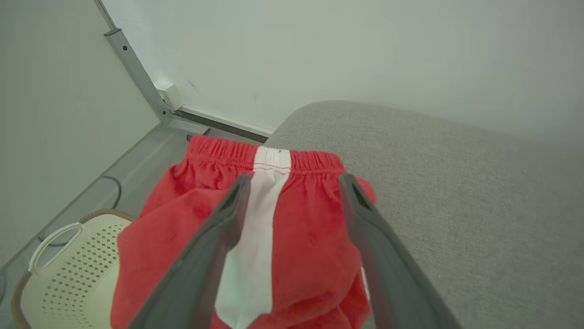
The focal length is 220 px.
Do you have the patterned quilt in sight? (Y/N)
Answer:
N
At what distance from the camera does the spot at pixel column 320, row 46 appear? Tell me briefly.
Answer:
The range from the camera to the spot at pixel column 320, row 46 is 16.9 in.
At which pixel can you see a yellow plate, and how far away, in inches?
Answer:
I'd need a view that shows the yellow plate, and this one doesn't.
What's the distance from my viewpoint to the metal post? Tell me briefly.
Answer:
Seen from the camera, the metal post lies at a depth of 25.6 in.
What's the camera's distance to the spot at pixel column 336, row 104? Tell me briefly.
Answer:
The spot at pixel column 336, row 104 sits 13.7 in from the camera.
